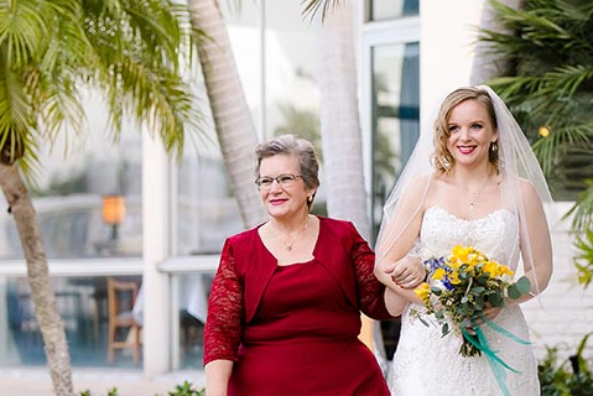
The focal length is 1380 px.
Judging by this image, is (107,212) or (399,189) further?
(107,212)

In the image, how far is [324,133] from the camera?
9.61 m

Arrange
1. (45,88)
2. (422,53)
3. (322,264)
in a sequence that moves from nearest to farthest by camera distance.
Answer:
(322,264) < (45,88) < (422,53)

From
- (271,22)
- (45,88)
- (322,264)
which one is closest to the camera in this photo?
(322,264)

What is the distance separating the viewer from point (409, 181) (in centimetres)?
558

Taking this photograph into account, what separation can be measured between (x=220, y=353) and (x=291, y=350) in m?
0.26

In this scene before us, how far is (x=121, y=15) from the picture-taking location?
9351 mm

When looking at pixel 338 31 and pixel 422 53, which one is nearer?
pixel 338 31

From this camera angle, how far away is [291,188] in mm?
5118

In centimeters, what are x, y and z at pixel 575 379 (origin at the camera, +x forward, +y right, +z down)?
(1006, 207, 134)

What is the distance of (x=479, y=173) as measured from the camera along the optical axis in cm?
545

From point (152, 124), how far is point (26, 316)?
259 inches

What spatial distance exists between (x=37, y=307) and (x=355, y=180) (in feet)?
7.85

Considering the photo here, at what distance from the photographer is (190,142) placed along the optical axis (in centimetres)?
1490

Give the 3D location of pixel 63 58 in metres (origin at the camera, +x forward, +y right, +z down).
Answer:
(8.90, -1.47, -0.88)

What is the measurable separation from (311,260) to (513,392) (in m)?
0.93

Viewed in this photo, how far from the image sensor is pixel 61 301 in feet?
51.9

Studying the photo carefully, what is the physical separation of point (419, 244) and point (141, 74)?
4.50 m

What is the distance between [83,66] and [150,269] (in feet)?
20.2

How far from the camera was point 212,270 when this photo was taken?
1466 cm

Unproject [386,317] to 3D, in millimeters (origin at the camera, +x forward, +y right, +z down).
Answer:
(5403, 356, 471)

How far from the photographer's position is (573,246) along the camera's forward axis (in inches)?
451

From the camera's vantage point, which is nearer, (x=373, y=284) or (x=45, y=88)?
(x=373, y=284)
